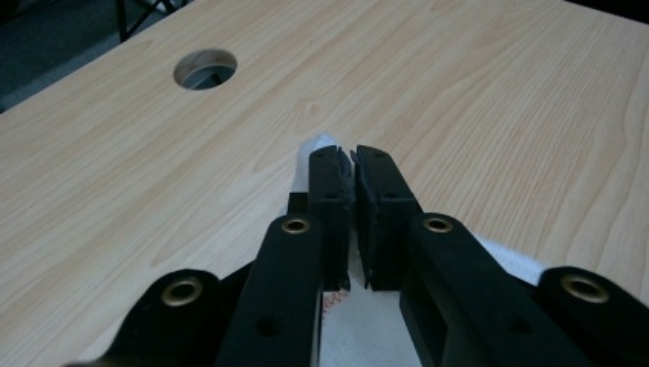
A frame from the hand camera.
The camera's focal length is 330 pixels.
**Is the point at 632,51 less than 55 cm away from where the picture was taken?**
yes

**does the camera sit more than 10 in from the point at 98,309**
no

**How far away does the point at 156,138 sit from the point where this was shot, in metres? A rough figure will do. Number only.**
0.22

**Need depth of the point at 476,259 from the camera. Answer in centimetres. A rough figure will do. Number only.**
6

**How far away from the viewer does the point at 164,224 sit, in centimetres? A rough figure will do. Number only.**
19

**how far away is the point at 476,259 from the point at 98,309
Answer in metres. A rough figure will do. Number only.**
0.18

